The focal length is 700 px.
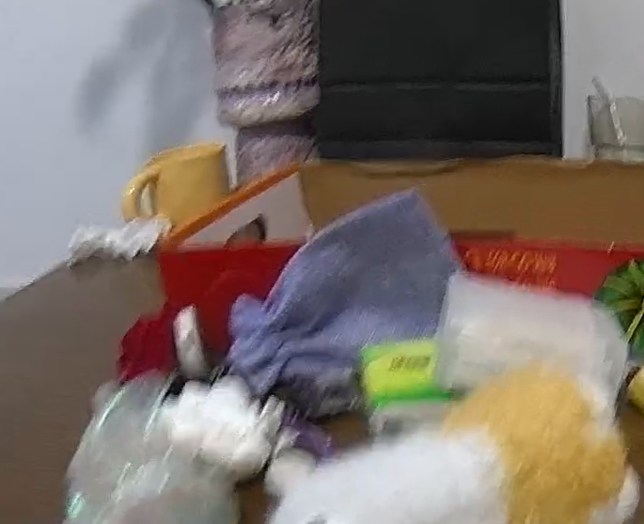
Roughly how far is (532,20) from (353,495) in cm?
57.6

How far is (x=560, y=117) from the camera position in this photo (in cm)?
71.8

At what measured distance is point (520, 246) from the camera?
1.140 ft

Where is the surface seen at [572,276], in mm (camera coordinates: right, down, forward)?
(127, 5, 343)

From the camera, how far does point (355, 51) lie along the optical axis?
0.74m

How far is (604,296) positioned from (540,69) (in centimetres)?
38.6

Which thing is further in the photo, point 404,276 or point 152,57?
point 152,57

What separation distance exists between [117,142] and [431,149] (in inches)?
21.56

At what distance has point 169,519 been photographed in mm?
229

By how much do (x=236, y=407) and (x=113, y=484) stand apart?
0.285 ft

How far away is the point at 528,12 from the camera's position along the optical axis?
0.65 metres

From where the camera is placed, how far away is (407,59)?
718mm

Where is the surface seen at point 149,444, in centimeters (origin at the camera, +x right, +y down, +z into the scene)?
(-6.5, 6.3, 24.7)

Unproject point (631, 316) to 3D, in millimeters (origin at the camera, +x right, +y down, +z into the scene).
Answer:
(160, 25, 339)

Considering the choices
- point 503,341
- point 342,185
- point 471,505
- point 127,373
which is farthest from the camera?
point 342,185

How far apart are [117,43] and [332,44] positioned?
42.5 cm

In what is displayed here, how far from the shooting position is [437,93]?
71.4cm

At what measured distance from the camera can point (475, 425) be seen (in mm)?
199

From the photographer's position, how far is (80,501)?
0.803 feet

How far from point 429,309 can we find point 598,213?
0.25 m

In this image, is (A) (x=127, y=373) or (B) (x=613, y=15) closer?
(A) (x=127, y=373)

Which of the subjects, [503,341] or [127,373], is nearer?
[503,341]

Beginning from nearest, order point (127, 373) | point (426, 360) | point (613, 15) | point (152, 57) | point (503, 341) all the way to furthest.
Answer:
point (503, 341) < point (426, 360) < point (127, 373) < point (613, 15) < point (152, 57)
